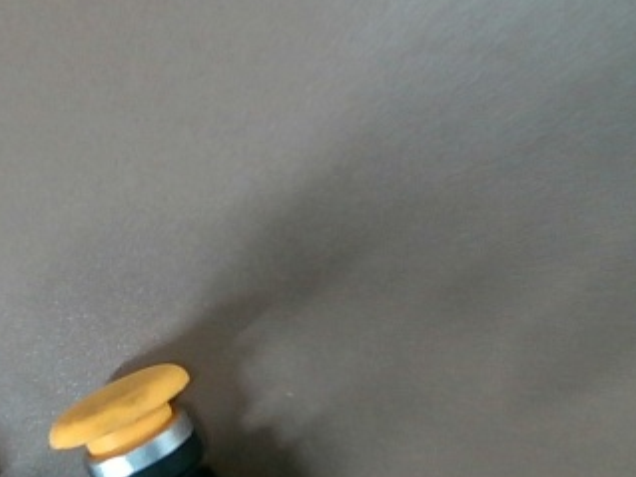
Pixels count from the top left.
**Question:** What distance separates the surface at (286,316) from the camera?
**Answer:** 20.6cm

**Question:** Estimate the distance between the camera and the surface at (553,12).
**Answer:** 18.9cm

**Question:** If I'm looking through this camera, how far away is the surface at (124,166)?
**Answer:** 20.3cm

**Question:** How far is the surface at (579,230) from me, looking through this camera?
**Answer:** 19.6cm

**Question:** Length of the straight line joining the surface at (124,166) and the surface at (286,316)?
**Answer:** 5.9cm

